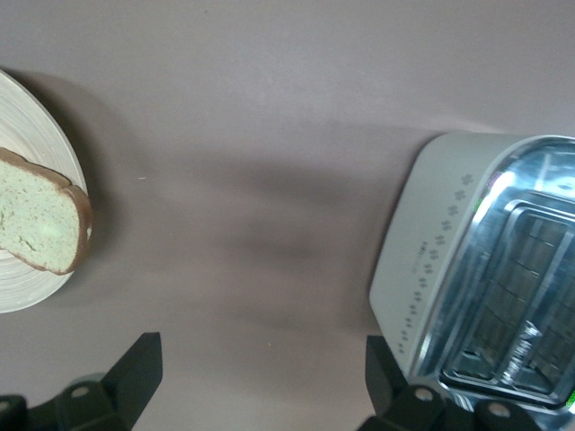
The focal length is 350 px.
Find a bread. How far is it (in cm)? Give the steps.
Location: (45, 210)
Endpoints: (46, 168), (46, 269)
Apparent span = 269 - 168 = 101 px
Physical span ≈ 11.9 cm
Depth = focal length * physical span / apparent span = 350 * 11.9 / 101 = 41.2 cm
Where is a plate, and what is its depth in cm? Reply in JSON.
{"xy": [30, 134], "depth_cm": 38.8}
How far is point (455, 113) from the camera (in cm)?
40.0
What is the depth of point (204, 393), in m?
0.50
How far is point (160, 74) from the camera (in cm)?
39.4
